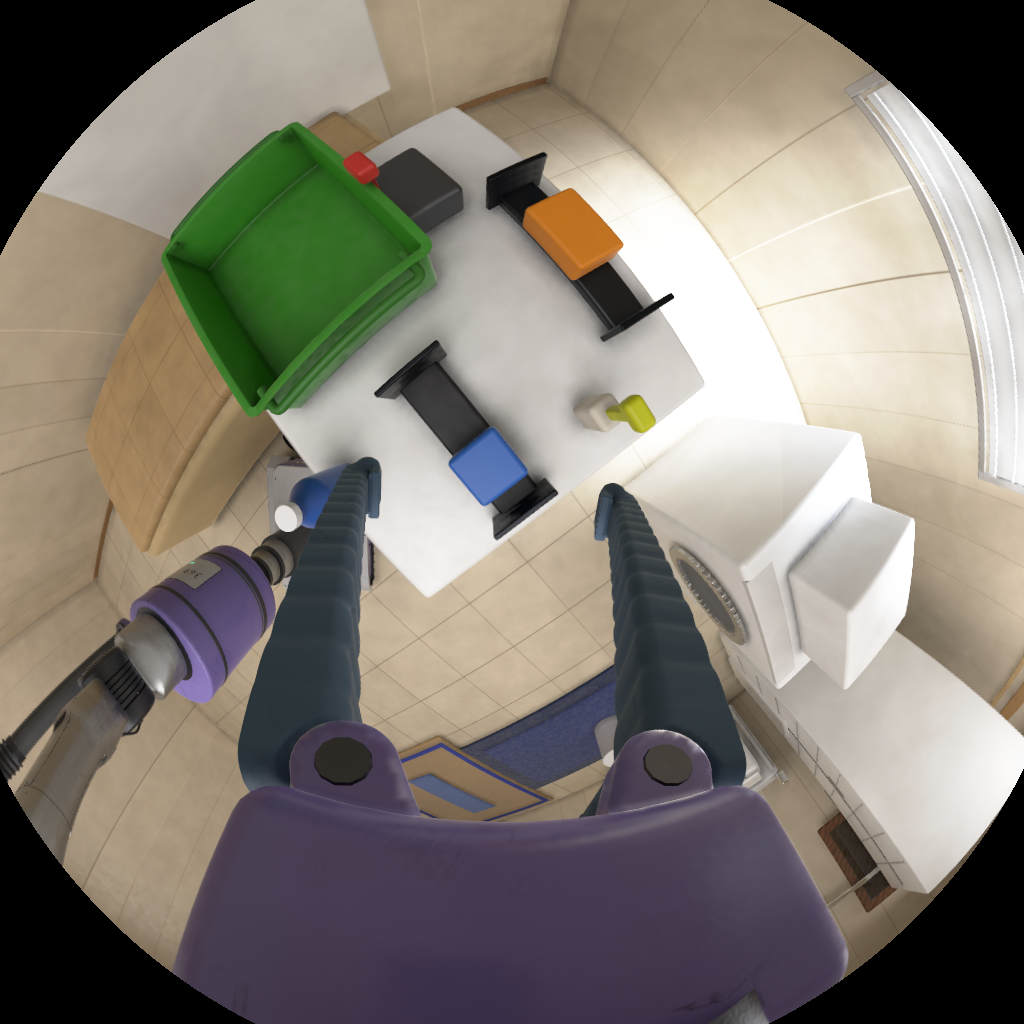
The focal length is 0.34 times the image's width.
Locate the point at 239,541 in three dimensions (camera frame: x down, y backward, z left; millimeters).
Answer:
(158, -1441, 1457)

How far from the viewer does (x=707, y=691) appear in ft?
0.218

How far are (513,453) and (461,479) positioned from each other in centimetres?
8.6

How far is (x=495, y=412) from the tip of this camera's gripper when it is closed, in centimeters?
30.7

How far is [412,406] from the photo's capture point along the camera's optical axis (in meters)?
0.528

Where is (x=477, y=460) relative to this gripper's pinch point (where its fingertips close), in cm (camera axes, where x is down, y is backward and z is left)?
(-6.0, -19.7, 3.1)

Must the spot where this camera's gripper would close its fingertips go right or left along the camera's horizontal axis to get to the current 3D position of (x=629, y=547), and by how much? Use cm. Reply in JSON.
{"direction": "right", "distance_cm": 7.8}

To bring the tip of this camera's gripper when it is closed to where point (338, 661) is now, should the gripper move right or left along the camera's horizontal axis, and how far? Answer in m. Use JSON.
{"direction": "left", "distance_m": 0.020}

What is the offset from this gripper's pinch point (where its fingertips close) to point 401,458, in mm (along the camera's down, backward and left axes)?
(-78, -275, 173)

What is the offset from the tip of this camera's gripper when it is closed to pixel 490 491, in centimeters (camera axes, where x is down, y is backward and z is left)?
(-1.5, -21.1, 1.3)

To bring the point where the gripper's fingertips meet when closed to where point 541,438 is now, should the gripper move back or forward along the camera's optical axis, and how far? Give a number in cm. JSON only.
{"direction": "forward", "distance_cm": 28.4}

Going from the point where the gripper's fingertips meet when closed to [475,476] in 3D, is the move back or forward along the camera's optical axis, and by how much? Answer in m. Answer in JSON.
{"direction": "forward", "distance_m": 0.203}

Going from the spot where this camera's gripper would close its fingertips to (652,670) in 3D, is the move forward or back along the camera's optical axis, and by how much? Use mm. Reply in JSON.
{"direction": "back", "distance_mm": 225}

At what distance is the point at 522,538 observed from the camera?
1546 millimetres

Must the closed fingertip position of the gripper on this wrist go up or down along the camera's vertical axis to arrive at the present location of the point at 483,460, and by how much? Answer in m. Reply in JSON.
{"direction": "up", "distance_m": 0.060}

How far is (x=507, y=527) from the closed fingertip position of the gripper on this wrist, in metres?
0.223

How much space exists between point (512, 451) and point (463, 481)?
8.5cm

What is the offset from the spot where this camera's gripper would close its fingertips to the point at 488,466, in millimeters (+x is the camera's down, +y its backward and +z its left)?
(-51, -201, 15)

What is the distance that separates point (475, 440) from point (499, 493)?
3.42 inches

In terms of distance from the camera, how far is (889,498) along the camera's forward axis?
105.8 centimetres
